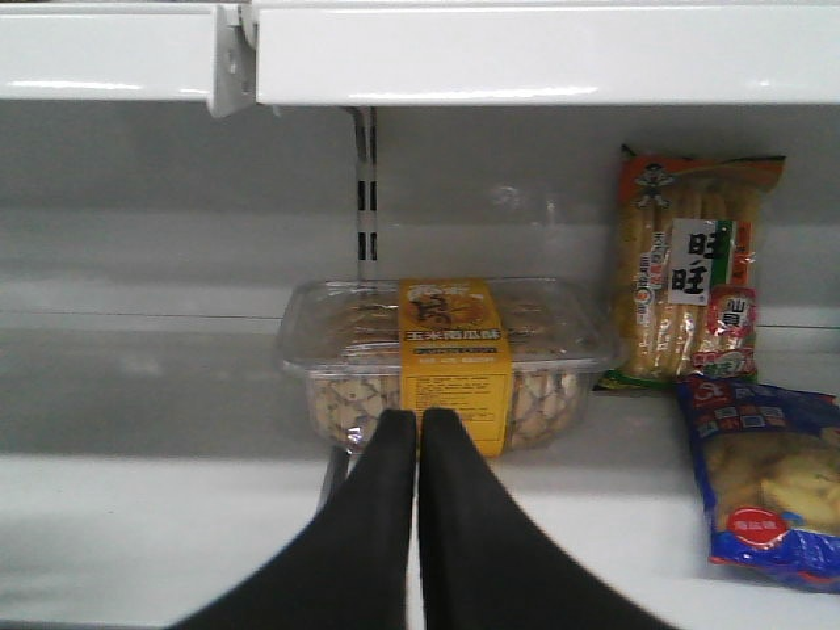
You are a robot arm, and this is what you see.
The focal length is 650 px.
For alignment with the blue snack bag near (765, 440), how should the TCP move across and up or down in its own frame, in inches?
right 9.2; down 6.9
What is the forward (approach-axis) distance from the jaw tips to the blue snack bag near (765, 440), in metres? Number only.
0.268
